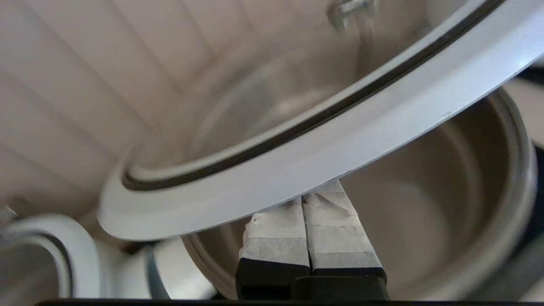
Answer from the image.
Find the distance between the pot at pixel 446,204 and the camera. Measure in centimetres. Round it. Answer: 29 centimetres
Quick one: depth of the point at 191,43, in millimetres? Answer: 383 millimetres
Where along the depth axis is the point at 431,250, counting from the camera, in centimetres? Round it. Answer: 28 centimetres
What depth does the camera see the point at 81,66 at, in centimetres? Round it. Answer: 33 centimetres
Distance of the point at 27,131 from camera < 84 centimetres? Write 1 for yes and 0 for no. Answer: 1
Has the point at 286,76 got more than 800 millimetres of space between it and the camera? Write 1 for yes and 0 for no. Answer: 0
